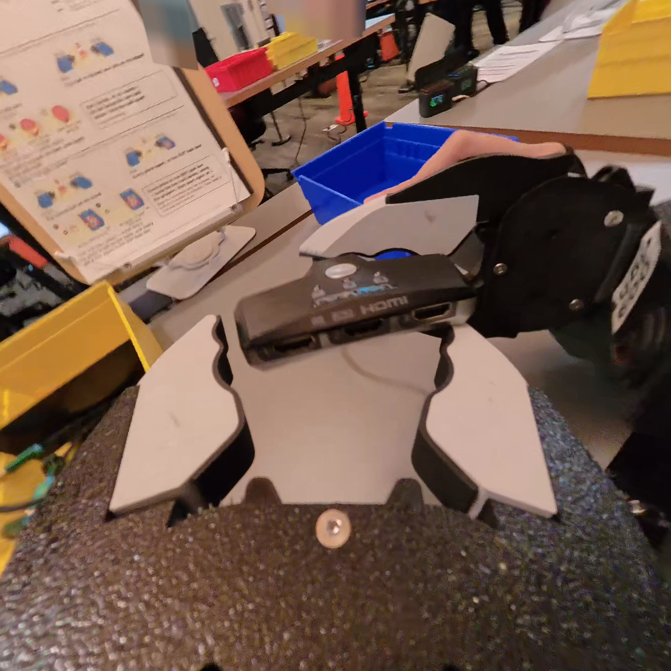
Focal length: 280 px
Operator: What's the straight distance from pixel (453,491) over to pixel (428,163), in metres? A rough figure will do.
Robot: ~0.16 m
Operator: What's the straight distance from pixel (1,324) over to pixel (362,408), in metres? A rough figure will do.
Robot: ~2.44 m
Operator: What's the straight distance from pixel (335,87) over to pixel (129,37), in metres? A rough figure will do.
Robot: ~4.85 m
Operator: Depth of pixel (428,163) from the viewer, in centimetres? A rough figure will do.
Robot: ~16 cm
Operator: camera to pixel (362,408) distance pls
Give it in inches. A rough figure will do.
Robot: ~12 in
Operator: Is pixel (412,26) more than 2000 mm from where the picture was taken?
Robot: Yep
